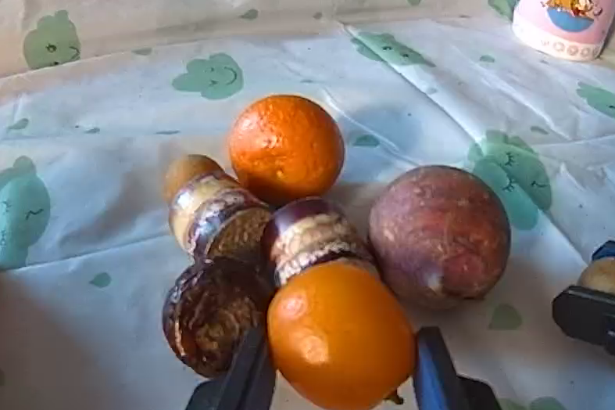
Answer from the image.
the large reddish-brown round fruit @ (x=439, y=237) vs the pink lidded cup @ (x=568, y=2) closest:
The large reddish-brown round fruit
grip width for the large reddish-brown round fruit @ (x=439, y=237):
5 centimeters
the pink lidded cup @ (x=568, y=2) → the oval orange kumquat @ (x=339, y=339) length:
34 centimeters
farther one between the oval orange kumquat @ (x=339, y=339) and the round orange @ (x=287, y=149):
The round orange
